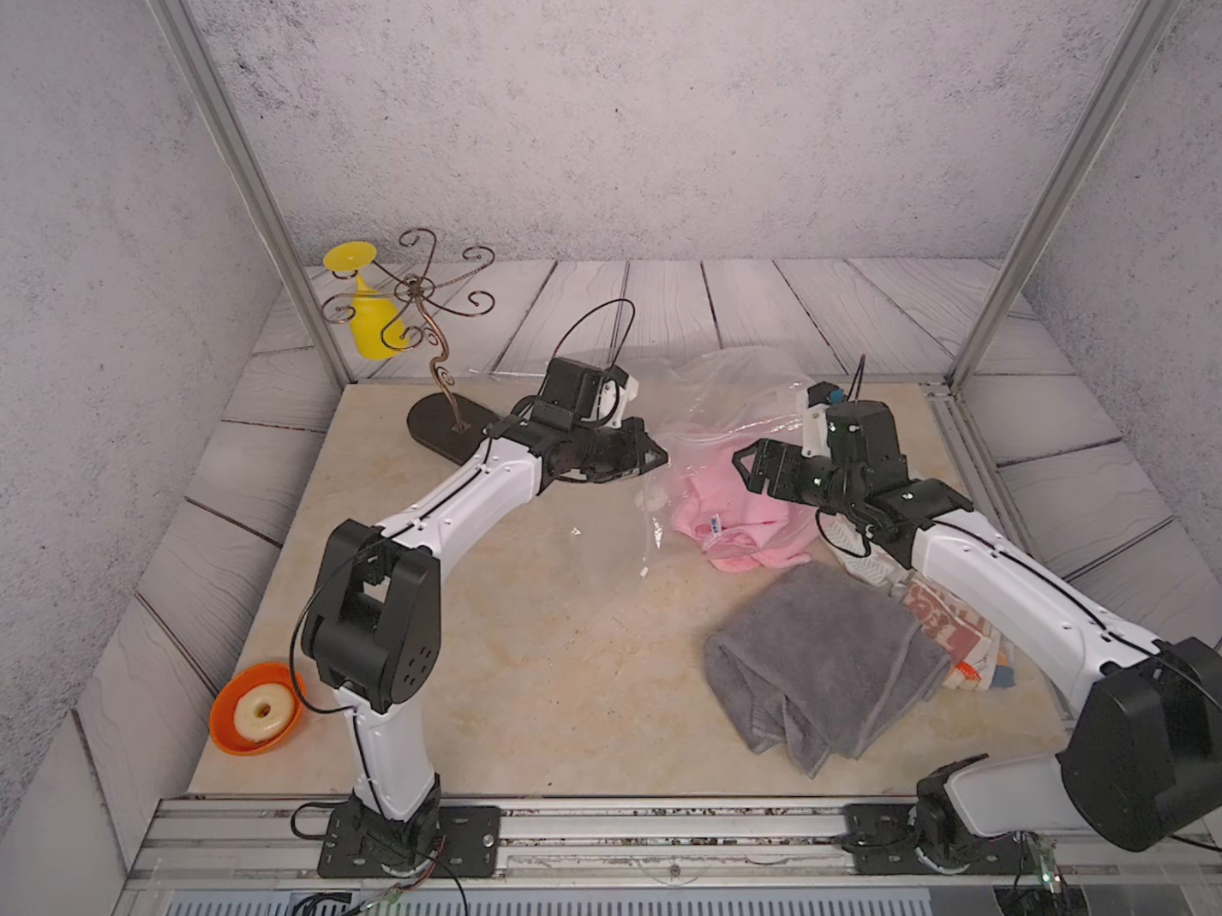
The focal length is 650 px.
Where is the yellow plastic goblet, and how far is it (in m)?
(375, 320), 0.981 m
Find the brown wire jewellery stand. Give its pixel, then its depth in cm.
(416, 288), 92.0 cm
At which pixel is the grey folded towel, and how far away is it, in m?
(817, 667), 0.834 m
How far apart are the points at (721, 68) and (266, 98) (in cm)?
61.5
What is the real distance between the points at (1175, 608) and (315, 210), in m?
1.304
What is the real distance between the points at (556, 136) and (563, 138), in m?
0.010
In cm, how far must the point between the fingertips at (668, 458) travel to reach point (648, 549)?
12.8
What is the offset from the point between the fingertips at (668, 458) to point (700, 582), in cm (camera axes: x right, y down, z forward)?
5.4, 18.8, 8.8
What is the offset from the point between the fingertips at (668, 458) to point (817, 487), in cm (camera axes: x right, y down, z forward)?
15.3, 2.5, -15.8
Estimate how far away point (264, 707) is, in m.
0.819
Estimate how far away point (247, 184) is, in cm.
93.9
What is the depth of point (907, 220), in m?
1.030
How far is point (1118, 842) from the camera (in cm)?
43.8
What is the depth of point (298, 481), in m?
1.087
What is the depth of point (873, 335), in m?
1.202
